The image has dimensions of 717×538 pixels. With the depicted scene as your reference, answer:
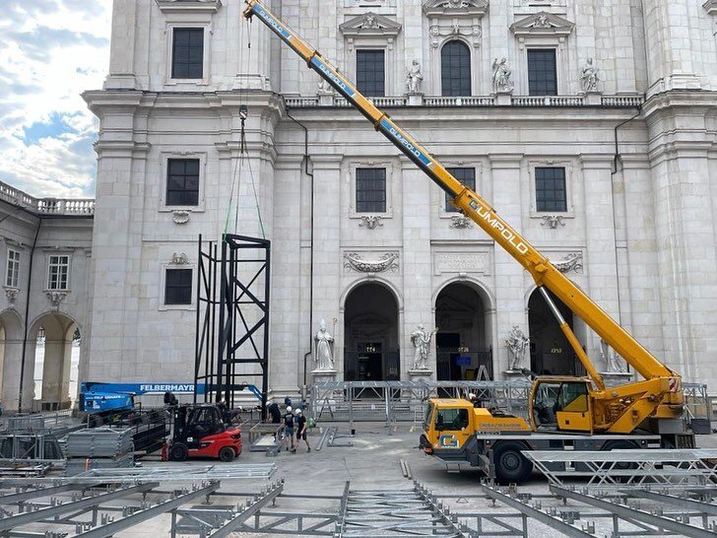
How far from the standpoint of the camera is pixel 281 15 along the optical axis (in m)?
34.8

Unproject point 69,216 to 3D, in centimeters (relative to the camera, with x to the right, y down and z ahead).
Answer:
(-1742, -318, 3609)

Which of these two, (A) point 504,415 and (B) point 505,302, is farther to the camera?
(B) point 505,302

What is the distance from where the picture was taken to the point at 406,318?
31922mm

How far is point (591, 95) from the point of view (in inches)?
1319

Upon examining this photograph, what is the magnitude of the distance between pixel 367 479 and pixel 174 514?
8951 millimetres

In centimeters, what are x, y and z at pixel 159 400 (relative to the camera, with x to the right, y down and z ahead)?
(-982, 648, 2950)

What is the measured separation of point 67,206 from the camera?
122 feet

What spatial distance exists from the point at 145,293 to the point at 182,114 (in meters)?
9.63

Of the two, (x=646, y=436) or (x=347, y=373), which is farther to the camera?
(x=347, y=373)

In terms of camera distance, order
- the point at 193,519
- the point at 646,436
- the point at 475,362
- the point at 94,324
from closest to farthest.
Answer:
the point at 193,519, the point at 646,436, the point at 94,324, the point at 475,362

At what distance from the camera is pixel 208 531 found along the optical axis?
7.47 metres

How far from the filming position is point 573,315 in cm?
3506

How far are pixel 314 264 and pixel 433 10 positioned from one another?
649 inches

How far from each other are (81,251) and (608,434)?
31052mm

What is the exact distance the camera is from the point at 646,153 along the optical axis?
33.3 meters

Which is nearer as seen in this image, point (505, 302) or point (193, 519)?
point (193, 519)

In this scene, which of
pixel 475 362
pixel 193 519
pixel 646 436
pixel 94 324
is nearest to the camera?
pixel 193 519

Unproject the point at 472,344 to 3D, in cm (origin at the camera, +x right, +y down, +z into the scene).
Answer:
(707, 469, 3725)

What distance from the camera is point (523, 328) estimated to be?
31.8 metres

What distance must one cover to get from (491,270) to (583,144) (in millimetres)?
8807

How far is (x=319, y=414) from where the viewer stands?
28.6 meters

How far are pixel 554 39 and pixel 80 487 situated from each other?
34.6 m
